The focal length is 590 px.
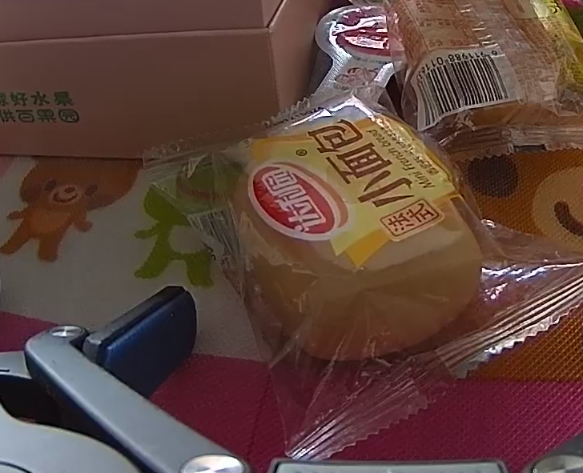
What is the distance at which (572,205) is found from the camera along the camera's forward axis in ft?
0.58

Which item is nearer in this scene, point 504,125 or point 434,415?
point 434,415

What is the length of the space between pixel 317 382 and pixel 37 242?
11.2 centimetres

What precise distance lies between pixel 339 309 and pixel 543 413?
55 millimetres

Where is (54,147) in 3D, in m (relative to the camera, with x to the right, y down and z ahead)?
(-0.094, -0.032, 0.222)

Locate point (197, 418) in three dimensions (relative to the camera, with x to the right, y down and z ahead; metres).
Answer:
(-0.024, 0.045, 0.143)

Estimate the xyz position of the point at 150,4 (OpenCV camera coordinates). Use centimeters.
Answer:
(-4.5, -6.9, 17.1)

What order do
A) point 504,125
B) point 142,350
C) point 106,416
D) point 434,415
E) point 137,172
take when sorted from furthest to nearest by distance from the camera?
point 137,172
point 504,125
point 434,415
point 142,350
point 106,416

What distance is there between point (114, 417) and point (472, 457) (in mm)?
84

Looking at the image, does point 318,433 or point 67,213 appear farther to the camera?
point 67,213

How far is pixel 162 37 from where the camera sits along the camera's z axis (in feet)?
0.58

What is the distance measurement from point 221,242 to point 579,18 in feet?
0.74

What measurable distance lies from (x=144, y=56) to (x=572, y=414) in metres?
0.16

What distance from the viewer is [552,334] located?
14.4cm

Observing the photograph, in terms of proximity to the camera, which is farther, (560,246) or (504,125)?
(504,125)

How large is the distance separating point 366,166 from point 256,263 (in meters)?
0.04

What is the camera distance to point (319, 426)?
0.431ft

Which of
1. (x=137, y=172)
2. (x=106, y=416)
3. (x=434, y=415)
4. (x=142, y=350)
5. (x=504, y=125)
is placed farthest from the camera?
(x=137, y=172)

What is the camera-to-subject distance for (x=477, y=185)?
189mm

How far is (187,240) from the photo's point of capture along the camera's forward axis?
189 mm

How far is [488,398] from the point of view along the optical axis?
134mm

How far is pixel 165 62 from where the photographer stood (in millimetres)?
185

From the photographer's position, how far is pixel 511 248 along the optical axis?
151 millimetres
